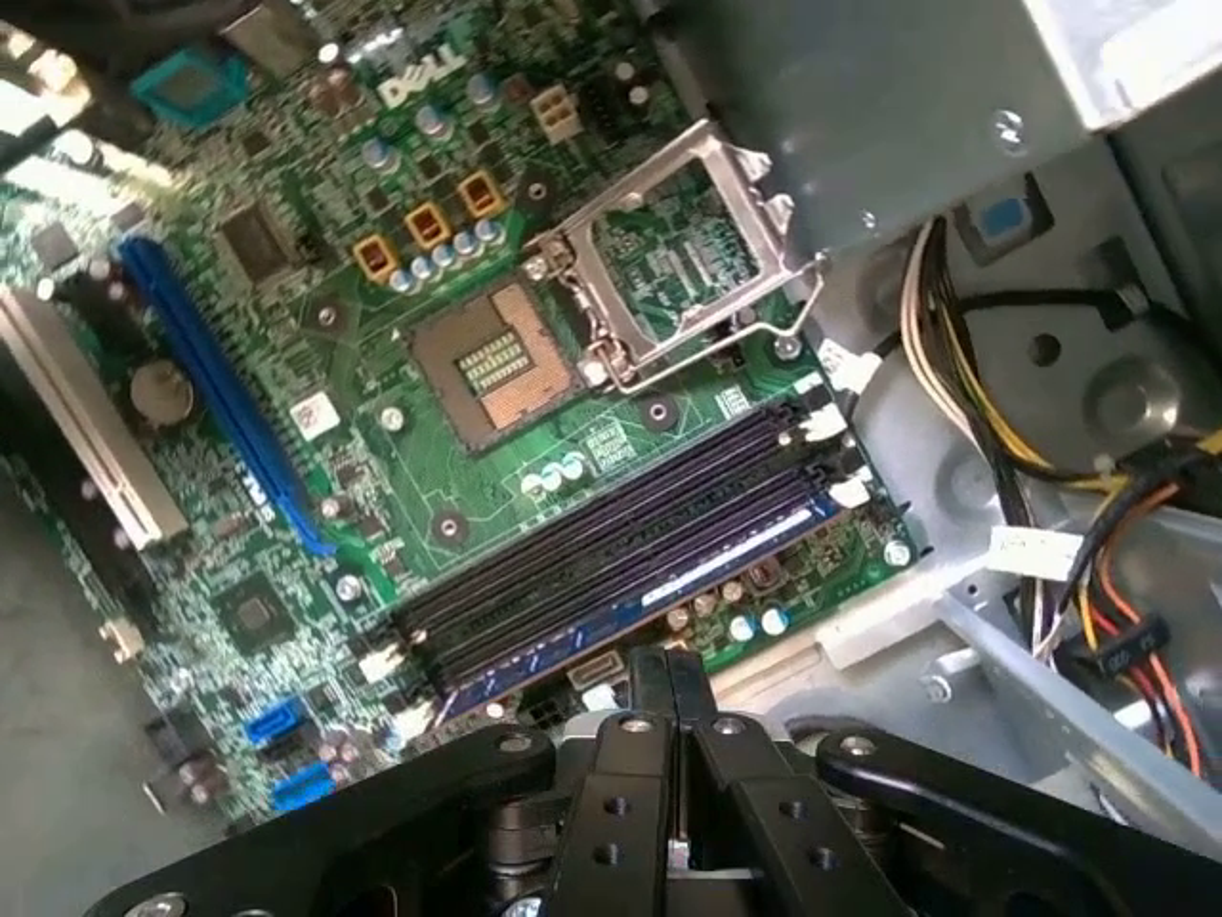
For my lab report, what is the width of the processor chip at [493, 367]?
Probably around 0.039 m.
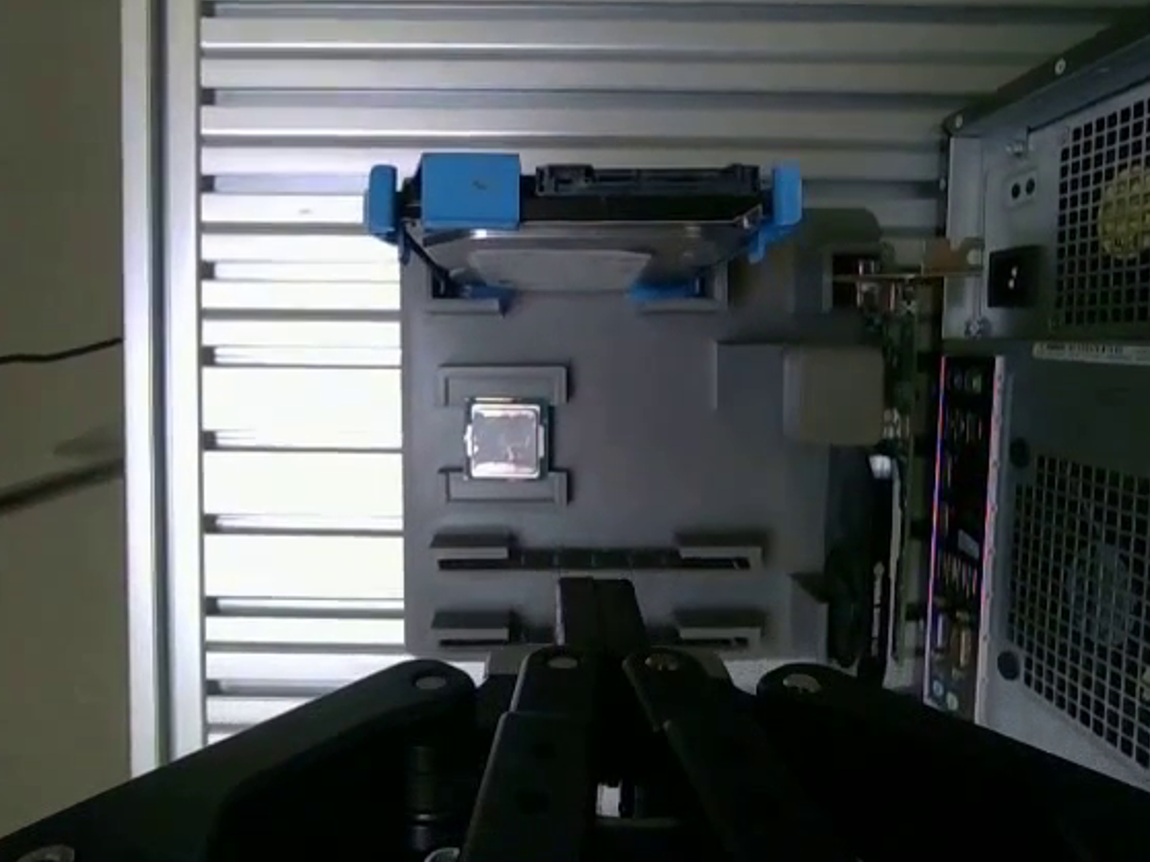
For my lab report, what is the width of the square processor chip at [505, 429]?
Probably around 0.035 m.
